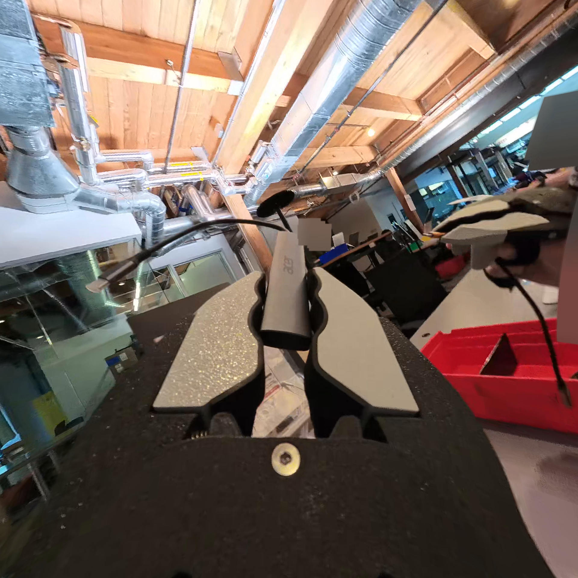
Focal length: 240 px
Relative to the camera, the red bin at (488,394) is deeper than the grey table at (531,488) by ten centimetres.
From the camera's viewpoint, the farther of point (193,128) and point (548,10) is point (548,10).
A string stretched from the grey table at (531,488) to point (335,393) would measure forty-eight centimetres.
The depth of point (277,51) is two hundred five centimetres.
When point (335,393) and point (491,314) are compared by distance to the camera, the closer is point (335,393).
A straight line from point (277,51) to the red bin at (488,394) would be two hundred seventy-six centimetres long.
Of the two, point (175,196) and point (439,322), the farther is point (175,196).
Measured in 3D, the distance from point (491,314) to point (193,128) is three hundred fifty-five centimetres.
